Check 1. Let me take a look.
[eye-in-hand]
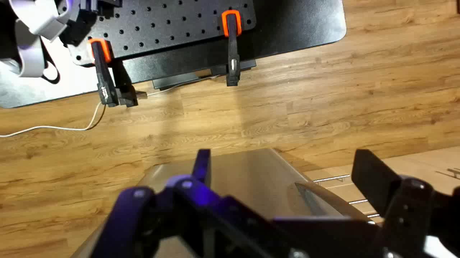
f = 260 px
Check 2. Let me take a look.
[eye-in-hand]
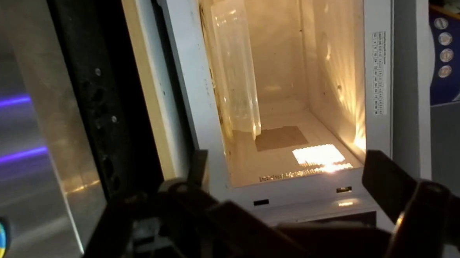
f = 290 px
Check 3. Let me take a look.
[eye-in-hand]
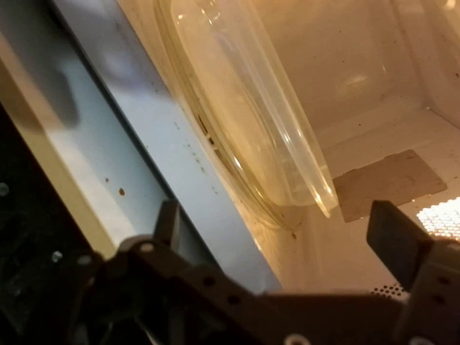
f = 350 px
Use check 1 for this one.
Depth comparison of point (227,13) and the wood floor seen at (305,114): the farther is the wood floor seen at (305,114).
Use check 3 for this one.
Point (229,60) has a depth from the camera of twenty-five centimetres.
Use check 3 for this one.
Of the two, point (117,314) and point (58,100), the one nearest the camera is point (117,314).
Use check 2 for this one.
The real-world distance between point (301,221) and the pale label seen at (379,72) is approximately twenty-four centimetres.
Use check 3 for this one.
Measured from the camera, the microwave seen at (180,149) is twenty-five centimetres away.
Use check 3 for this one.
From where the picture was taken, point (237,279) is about twenty-nine centimetres away.
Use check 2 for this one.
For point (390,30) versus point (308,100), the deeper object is point (308,100).
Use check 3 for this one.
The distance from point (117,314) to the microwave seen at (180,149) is fifteen centimetres.
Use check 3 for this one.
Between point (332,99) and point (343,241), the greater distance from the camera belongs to point (332,99).
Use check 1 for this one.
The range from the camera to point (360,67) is one hundred sixty-five centimetres.
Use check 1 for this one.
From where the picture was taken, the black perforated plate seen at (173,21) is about forty-two centimetres away.
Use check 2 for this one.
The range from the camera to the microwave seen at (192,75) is forty centimetres.
